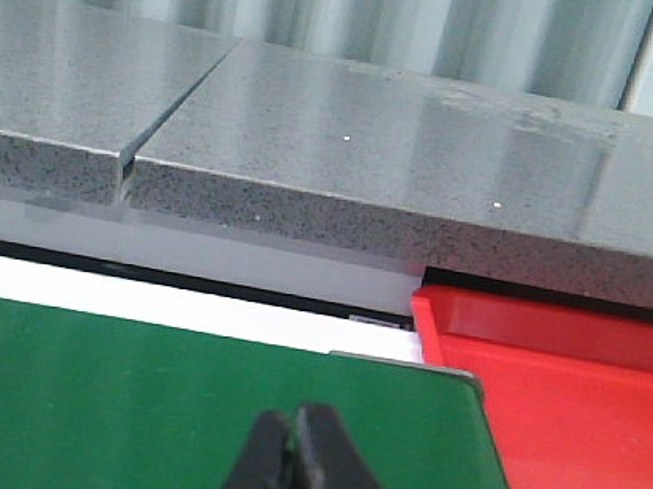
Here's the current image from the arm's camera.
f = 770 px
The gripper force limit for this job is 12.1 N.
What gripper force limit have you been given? 12.1 N.
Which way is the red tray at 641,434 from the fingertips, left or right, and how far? right 21.7 cm
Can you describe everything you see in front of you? A speckled grey stone-like slab with a gap in it runs across the view, with a pale ribbed surface behind it. Below it are a flat green surface, a white strip and a bright red tray-like object on the right. Two dark, blurry gripper tips show at the bottom edge.
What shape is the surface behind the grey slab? It is wavy, with upright ridges and grooves.
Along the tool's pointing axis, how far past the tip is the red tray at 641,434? 32.7 cm
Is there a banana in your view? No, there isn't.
